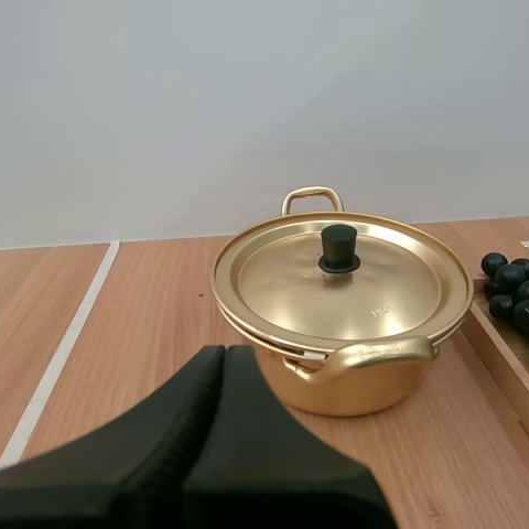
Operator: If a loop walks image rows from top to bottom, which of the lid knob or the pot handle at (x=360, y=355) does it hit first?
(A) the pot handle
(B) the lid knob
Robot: (B)
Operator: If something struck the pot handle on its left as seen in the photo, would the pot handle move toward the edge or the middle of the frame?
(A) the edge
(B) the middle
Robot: (A)
